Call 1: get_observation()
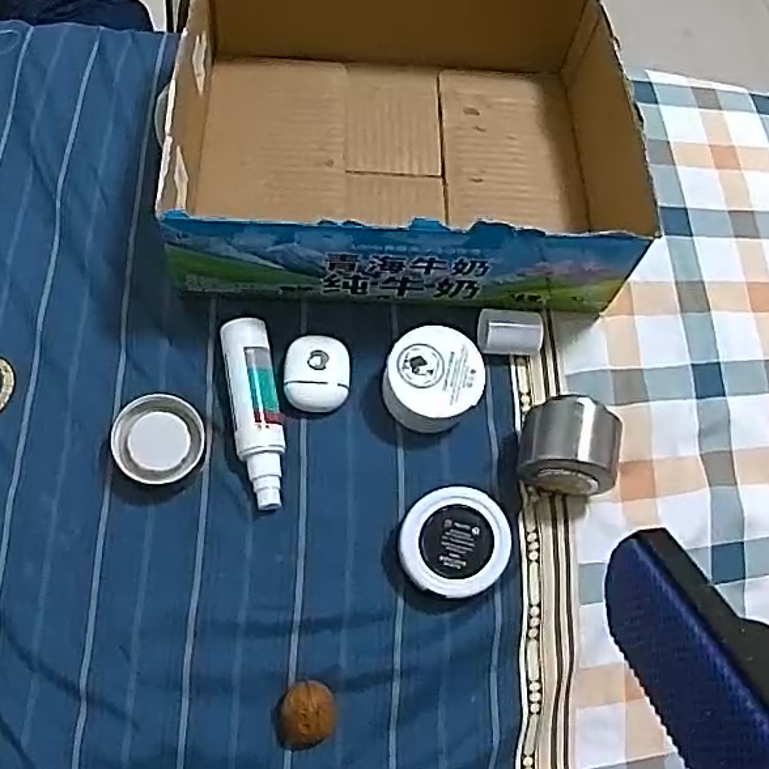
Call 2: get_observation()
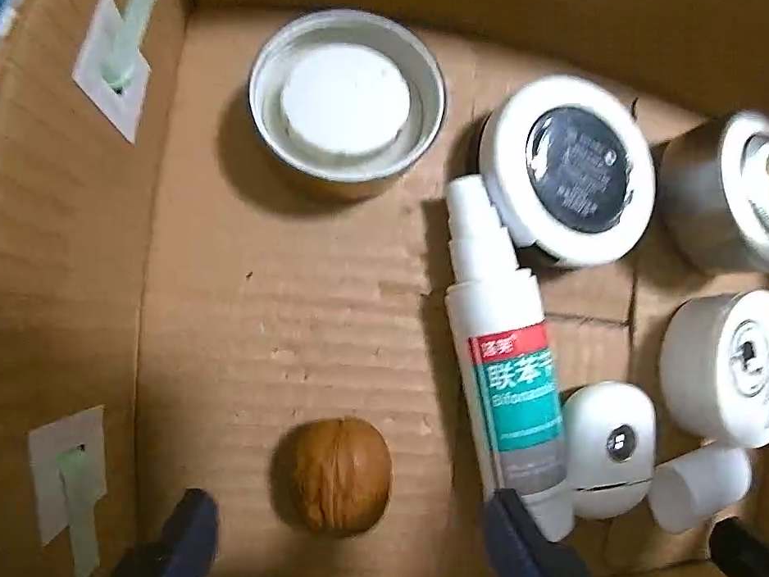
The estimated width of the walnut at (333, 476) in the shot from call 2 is 3 centimetres.
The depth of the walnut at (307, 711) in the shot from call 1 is 43 centimetres.
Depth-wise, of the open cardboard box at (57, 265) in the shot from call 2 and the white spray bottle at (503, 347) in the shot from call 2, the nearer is the open cardboard box.
